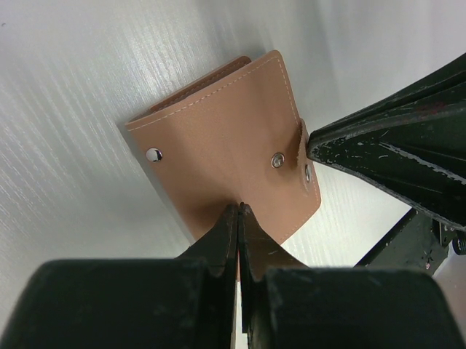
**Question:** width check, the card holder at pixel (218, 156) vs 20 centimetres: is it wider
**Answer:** No.

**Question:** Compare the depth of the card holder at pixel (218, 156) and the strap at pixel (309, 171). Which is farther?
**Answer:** The strap.

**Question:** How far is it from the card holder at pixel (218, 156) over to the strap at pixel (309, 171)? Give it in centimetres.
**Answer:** Roughly 6.2 centimetres.

